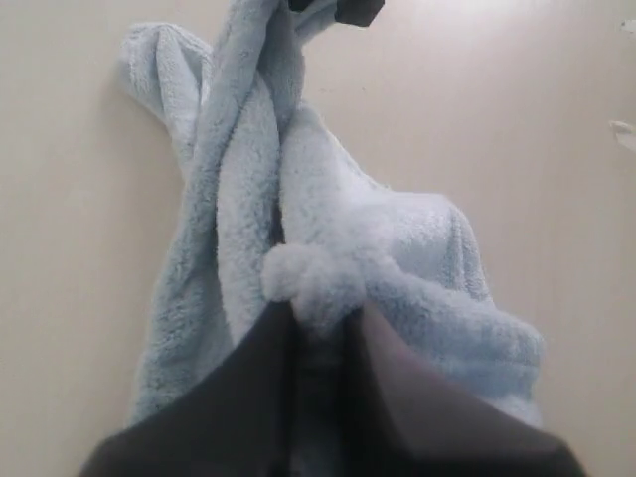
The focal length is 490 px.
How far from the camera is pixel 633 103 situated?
38.9 cm

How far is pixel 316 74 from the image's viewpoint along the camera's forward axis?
1.400 feet

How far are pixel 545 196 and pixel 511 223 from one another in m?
0.034

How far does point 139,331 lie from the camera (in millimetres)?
326

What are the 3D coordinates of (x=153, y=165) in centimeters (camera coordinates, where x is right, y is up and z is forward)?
(-12.9, 4.0, 38.8)

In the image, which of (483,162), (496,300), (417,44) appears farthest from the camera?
(417,44)

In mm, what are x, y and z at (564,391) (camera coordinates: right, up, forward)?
(148, -104, 294)

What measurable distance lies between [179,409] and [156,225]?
1.031 feet

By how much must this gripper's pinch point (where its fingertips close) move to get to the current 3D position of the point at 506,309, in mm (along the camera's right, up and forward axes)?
(121, -28, 199)

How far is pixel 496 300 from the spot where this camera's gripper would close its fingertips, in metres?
0.233

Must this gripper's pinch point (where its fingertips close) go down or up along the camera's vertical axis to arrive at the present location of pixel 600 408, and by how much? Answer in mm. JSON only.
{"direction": "down", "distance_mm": 81}

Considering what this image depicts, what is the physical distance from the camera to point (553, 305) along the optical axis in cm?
31.9

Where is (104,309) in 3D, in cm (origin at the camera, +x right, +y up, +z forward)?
(-14.4, -6.3, 33.5)

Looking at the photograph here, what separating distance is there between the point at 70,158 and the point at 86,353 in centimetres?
16.3

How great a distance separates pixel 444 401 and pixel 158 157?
362 millimetres

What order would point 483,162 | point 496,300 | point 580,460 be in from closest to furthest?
point 580,460 < point 496,300 < point 483,162

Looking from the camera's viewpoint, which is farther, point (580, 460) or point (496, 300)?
point (496, 300)

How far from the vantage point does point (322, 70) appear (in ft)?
1.407

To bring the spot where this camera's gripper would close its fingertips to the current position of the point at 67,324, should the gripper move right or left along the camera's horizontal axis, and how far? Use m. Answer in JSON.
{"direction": "left", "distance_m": 0.168}

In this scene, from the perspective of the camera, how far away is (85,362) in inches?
12.54

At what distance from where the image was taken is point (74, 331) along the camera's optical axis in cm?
32.8

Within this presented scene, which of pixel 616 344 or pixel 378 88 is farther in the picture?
pixel 378 88

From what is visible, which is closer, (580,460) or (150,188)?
(580,460)

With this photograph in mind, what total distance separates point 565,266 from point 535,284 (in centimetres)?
2.6

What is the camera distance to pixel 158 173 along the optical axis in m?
0.385

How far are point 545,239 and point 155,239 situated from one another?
0.276m

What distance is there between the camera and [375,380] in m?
0.075
